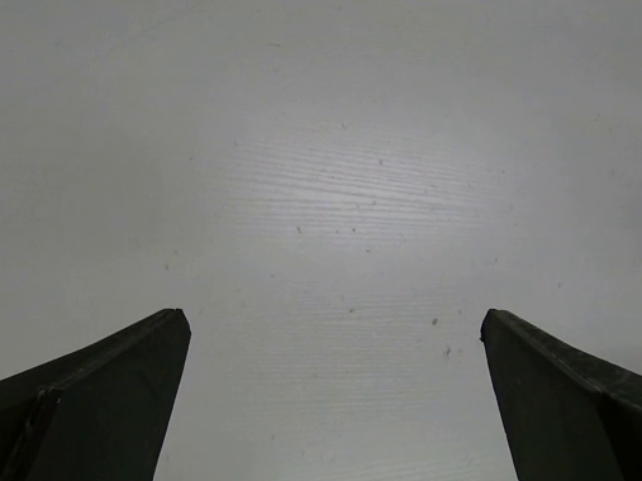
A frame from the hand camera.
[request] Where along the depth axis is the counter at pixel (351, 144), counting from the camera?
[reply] 40.0 centimeters.
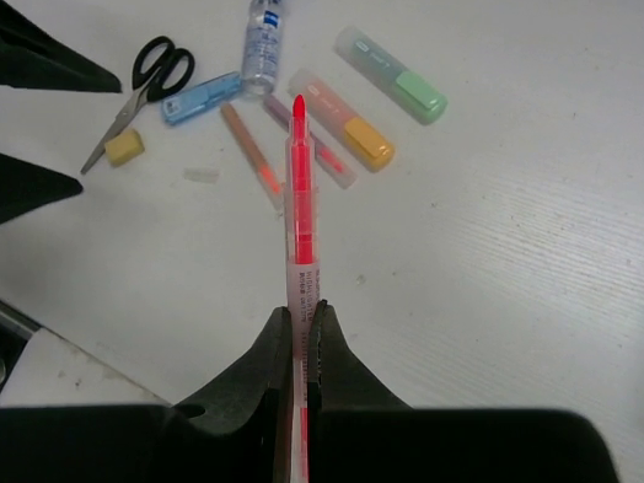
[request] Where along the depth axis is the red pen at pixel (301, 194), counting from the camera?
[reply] 12.9 centimeters.
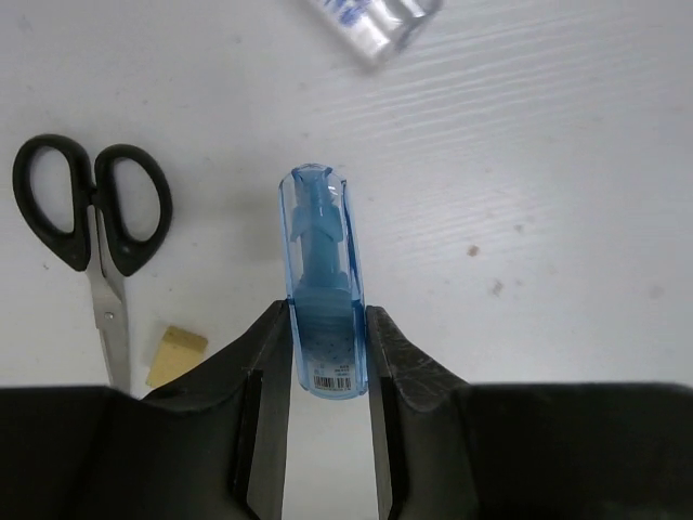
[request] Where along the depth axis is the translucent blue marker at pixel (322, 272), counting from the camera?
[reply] 13.1 centimeters.
